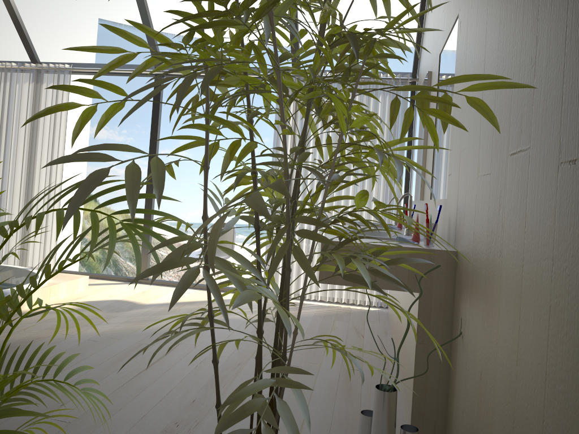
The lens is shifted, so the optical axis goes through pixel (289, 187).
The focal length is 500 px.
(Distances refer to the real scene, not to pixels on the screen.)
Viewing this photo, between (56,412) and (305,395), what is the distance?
1085mm

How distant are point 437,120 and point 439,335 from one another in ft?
4.45

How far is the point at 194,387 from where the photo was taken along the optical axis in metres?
2.38

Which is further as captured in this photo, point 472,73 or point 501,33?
point 472,73

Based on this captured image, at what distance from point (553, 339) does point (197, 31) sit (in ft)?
2.71

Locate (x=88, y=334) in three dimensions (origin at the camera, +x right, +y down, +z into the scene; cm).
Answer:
(-125, 92, 312)

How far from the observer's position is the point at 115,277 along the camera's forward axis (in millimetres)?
4929

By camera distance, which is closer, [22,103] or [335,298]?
[335,298]

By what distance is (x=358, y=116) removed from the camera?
4.06 ft

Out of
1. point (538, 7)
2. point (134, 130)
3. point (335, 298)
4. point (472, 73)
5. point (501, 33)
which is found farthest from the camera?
point (134, 130)

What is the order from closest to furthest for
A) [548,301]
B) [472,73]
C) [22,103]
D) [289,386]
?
1. [289,386]
2. [548,301]
3. [472,73]
4. [22,103]

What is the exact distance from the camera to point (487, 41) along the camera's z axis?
5.42 feet

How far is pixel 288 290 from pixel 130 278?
14.3ft

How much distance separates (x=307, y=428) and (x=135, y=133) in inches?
528

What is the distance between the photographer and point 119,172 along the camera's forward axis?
14.2 metres

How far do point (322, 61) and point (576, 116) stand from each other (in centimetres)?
56

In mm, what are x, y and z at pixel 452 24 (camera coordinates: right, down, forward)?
(815, -812, 2500)

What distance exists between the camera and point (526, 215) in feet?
3.67

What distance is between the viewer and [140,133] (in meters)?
14.5

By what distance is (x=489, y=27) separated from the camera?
163 centimetres

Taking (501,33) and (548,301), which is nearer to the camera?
(548,301)

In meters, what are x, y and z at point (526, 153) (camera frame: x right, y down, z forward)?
(0.55, -0.08, 1.16)

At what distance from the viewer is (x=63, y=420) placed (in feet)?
6.46
